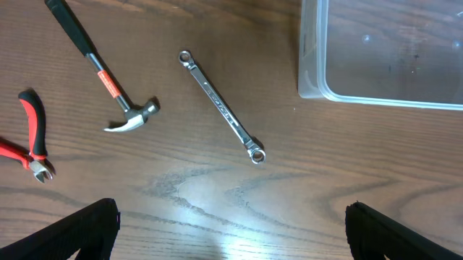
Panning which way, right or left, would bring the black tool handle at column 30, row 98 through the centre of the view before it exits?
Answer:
left
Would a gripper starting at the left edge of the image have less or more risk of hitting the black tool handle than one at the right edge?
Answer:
more
